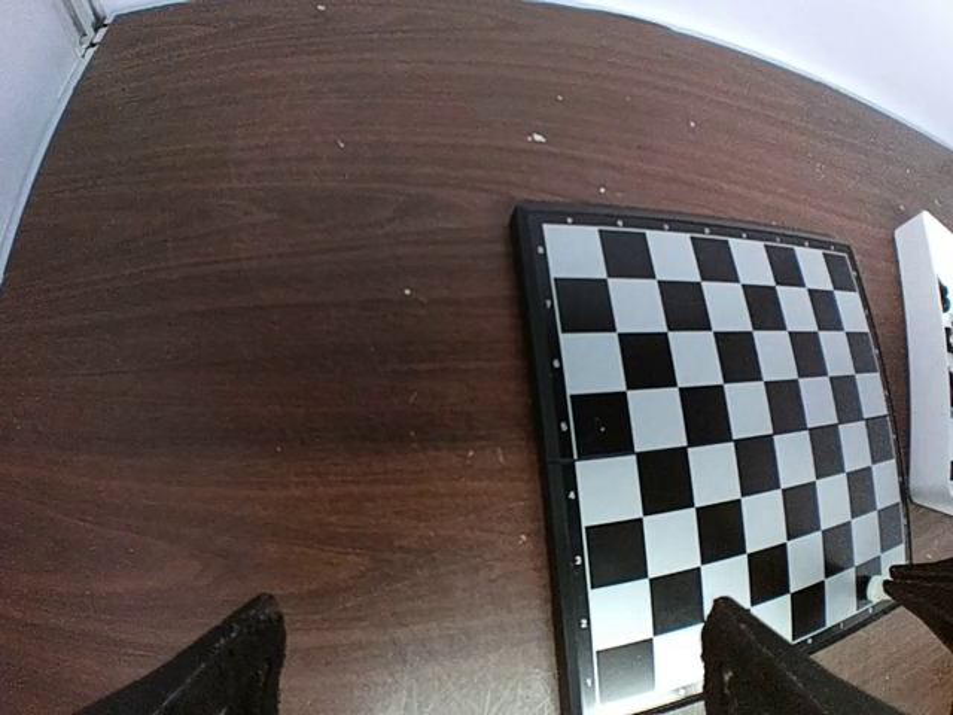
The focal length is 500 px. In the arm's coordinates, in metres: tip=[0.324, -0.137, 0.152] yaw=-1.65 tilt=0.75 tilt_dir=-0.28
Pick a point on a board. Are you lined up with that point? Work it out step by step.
Board: pixel (719, 453)
Going straight down, the gripper lands at: (440, 571)
Gap right in the image ≈ 0.148 m
Gap up in the image ≈ 0.057 m
Image right, in the arm's axes = (cos(yaw), sin(yaw)) = (cos(-1.65), sin(-1.65)) = (-0.079, -0.997)
Image up, in the arm's axes = (-sin(yaw), cos(yaw)) = (0.997, -0.079)
Move = gap right × image right + gap up × image up = 0.148 × (-0.079, -0.997) + 0.057 × (0.997, -0.079) = (0.045, -0.152) m
Goal = tip + move = (0.324, -0.137) + (0.045, -0.152) = (0.369, -0.289) m
Distance to move = √(0.045² + (-0.152)²) = 0.159 m
Lined up (within 0.02 m)? 0.159 ≥ 0.02, so no
